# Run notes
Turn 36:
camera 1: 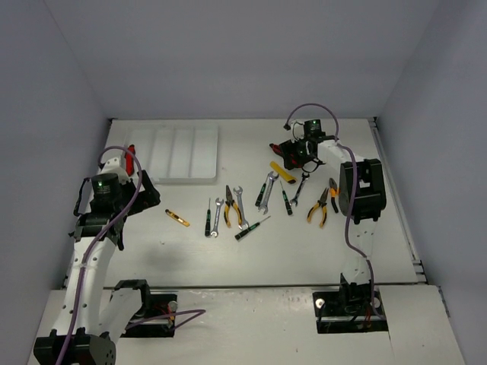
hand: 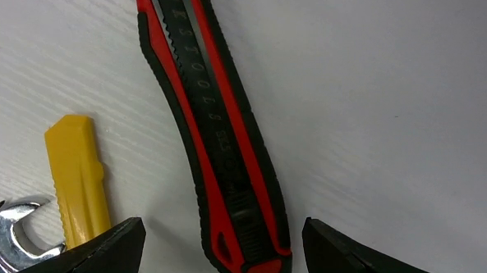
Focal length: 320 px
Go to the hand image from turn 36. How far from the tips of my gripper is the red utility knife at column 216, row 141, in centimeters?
4.0 cm
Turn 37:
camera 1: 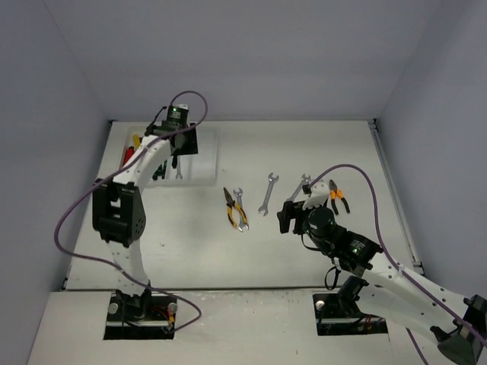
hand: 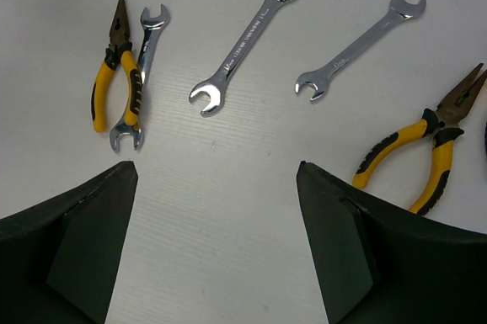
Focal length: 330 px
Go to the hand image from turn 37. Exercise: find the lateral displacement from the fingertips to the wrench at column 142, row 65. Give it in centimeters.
left: 7.9 cm
